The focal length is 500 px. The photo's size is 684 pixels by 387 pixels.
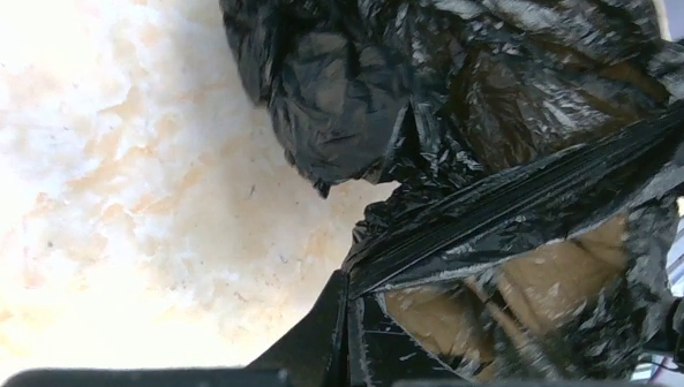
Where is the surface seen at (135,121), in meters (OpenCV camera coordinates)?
(-0.123, -0.043, 0.300)

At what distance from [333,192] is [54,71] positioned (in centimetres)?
18.8

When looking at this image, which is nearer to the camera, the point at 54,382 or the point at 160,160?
the point at 54,382

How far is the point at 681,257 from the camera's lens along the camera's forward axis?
24.03 inches

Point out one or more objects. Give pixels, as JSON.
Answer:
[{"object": "taut film", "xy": [545, 180]}]

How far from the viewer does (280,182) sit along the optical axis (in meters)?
0.345

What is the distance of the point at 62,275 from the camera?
0.902 feet

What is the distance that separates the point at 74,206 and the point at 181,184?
0.061m

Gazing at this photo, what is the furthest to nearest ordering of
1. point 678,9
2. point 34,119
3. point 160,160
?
point 678,9
point 160,160
point 34,119

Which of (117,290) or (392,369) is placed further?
(117,290)

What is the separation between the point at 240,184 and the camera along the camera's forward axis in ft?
1.084

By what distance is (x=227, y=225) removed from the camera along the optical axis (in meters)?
0.325

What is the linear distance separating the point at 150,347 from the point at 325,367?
10.03 inches

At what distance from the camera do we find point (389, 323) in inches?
4.01

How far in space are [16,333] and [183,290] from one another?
8.9cm

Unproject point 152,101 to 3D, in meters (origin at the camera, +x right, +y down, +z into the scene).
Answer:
(-0.114, -0.055, 0.305)

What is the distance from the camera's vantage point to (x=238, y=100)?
332 millimetres

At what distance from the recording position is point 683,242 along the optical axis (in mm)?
615
